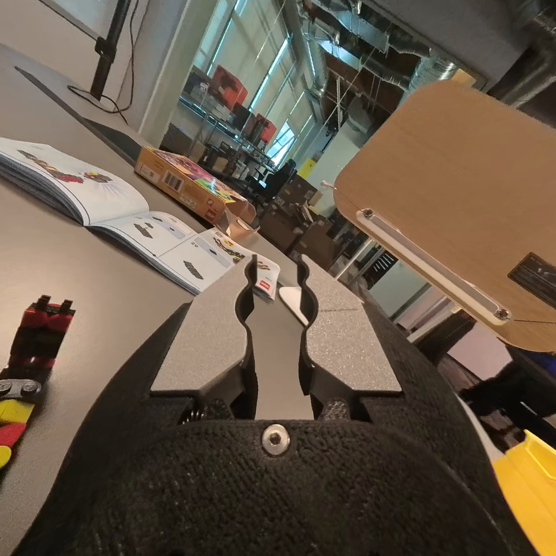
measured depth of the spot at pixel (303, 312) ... 114 millimeters.
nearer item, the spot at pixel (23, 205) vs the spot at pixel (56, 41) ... The spot at pixel (23, 205).
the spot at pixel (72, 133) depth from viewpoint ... 353 millimeters.
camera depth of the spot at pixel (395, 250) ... 313 millimeters.
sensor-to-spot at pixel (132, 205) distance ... 278 millimeters.
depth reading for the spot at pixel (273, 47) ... 4299 millimeters.
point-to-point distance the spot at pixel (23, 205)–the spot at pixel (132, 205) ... 96 millimeters.
